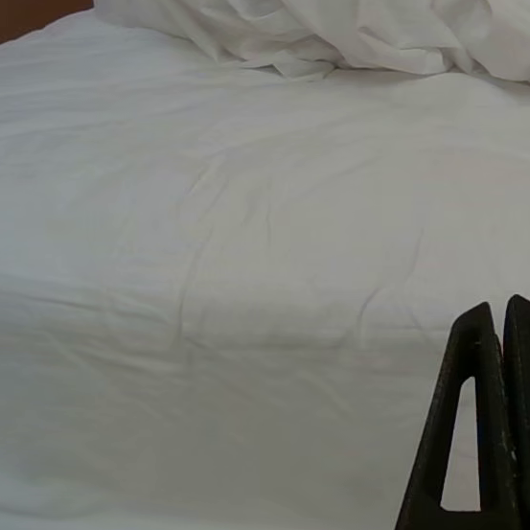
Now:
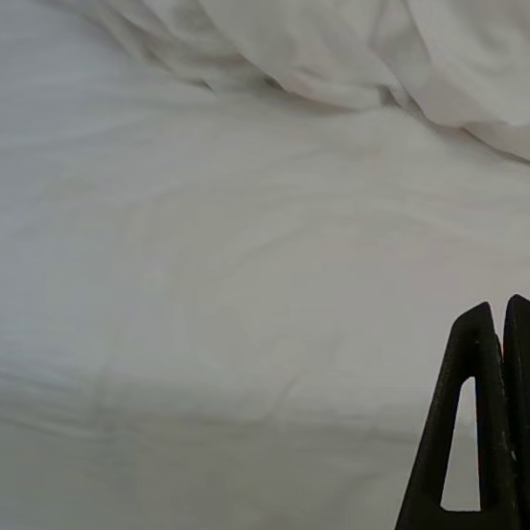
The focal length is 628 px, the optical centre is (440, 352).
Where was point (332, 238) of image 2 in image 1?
[404, 167]
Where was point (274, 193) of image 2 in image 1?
[344, 138]
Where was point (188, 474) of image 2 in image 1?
[270, 412]
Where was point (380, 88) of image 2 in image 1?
[443, 52]
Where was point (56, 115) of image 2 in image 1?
[137, 99]
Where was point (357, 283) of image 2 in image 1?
[433, 201]
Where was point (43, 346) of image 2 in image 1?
[125, 274]
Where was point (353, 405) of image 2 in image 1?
[437, 314]
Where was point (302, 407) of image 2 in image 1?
[383, 319]
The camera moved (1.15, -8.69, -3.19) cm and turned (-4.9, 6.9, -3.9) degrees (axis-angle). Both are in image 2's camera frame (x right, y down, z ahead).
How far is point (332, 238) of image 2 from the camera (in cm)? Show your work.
Match in image 1: (404, 167)
Lens distortion: small
Without the rotation = (404, 167) rotated by (4.9, -6.9, 3.9) degrees = (340, 99)
Parallax in y = 99 - 238 = -139 px
Pixels from centre = 99 - 352 = -253 px
Depth = (focal length * move down - pixels from centre * move ahead) / parallax = (628 * (-8.69) - (-253) * (-3.19)) / (-139) = (-5457.32 - 807.07) / (-139) = -6264.39 / (-139) = 45.1 cm
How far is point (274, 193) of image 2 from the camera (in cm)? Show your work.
Match in image 1: (344, 138)
Lens distortion: small
Without the rotation = (344, 138) rotated by (4.9, -6.9, 3.9) degrees = (278, 61)
Parallax in y = 61 - 193 = -132 px
Pixels from centre = 61 - 352 = -291 px
Depth = (focal length * move down - pixels from centre * move ahead) / parallax = (628 * (-8.69) - (-291) * (-3.19)) / (-132) = (-5457.32 - 928.29) / (-132) = -6385.61 / (-132) = 48.4 cm
